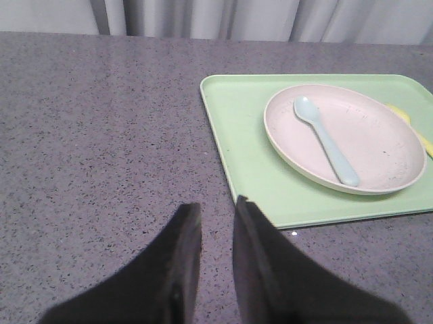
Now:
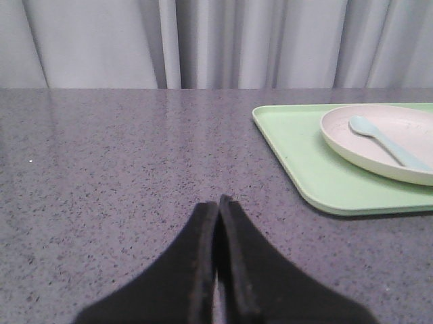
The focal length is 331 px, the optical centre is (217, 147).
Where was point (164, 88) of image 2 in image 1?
[106, 33]
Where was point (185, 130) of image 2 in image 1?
[128, 106]
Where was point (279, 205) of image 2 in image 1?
[214, 214]
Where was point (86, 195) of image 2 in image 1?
[20, 205]
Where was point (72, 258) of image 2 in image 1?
[10, 289]
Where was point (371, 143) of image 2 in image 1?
[309, 132]
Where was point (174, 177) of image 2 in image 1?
[114, 178]
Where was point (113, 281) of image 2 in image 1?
hidden
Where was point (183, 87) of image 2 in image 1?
[128, 33]
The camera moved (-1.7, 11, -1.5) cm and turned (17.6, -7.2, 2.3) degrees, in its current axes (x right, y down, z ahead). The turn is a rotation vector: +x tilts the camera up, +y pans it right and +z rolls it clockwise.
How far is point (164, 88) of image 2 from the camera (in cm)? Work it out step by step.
Match in image 1: (106, 33)
Lens distortion: small
Without the rotation = (106, 33) rotated by (-17.6, 7.2, -2.3) degrees = (153, 144)
Shift in y = 144 - 88 = 56 px
Pixels from centre = 144 - 147 = -3 px
Depth = (focal length · move down - pixels from centre · move ahead) / shift = (331 · 11 - (-3) · (-1.5)) / 56 = (3641 - 4.5) / 56 = 3636.5 / 56 = 64.9 cm
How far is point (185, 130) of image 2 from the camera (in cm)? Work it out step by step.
Match in image 1: (128, 106)
Lens distortion: small
Without the rotation = (128, 106) rotated by (-17.6, 7.2, -2.3) degrees = (171, 211)
Shift in y = 211 - 130 = 81 px
Pixels from centre = 211 - 147 = 64 px
Depth = (focal length · move down - pixels from centre · move ahead) / shift = (331 · 11 - 64 · (-1.5)) / 81 = (3641 - (-96)) / 81 = 3737 / 81 = 46.1 cm
